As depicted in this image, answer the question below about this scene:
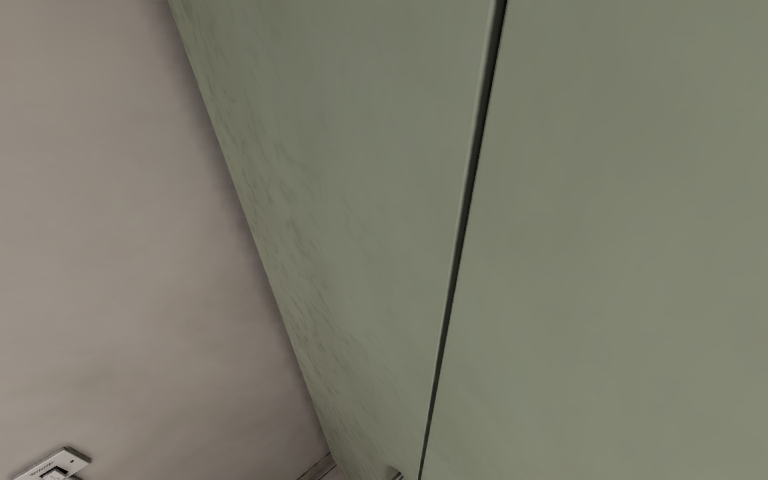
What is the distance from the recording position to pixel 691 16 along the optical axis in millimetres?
85

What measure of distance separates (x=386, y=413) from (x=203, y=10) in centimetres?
50.2

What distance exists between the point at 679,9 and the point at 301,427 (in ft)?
4.807

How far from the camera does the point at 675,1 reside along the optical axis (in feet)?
0.282

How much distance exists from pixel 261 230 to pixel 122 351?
371 mm

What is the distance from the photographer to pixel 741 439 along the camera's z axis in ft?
0.395

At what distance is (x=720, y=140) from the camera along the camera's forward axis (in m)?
0.091

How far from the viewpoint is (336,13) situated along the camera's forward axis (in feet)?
0.618

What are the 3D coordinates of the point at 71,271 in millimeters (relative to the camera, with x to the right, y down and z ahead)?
(-471, 47, 544)

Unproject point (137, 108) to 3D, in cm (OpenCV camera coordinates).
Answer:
(-33.4, -17.8, 48.9)

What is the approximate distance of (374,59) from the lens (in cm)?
18.1

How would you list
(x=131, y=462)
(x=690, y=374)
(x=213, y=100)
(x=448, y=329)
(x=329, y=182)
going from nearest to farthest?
(x=690, y=374)
(x=448, y=329)
(x=329, y=182)
(x=213, y=100)
(x=131, y=462)

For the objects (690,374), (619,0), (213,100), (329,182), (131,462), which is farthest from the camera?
(131,462)

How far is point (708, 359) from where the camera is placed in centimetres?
11.7

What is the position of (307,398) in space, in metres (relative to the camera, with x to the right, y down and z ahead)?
(-0.258, 0.535, 1.216)

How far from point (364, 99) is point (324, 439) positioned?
62.67 inches

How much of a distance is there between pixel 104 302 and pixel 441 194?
2.159ft

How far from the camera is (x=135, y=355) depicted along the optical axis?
2.276 ft

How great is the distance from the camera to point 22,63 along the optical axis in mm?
400

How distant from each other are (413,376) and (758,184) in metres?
0.294

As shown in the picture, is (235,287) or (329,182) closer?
(329,182)

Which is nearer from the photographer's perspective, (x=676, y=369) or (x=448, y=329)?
(x=676, y=369)
